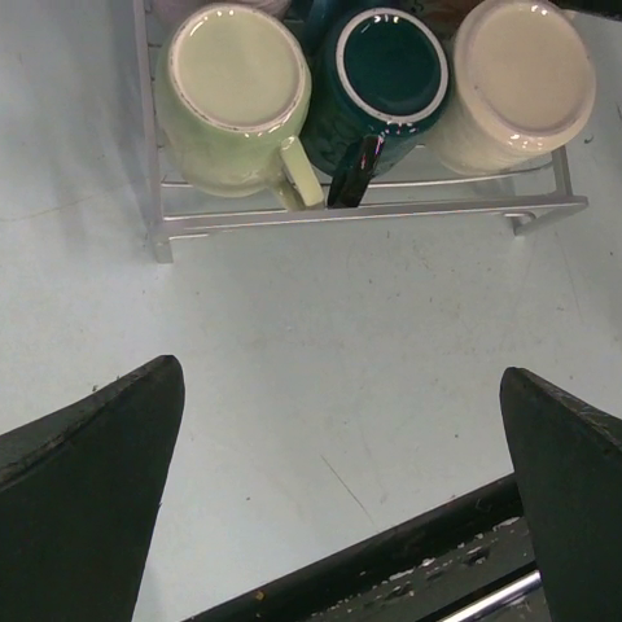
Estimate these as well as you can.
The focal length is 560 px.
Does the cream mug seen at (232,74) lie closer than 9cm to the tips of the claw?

no

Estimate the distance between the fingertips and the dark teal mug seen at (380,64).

238mm

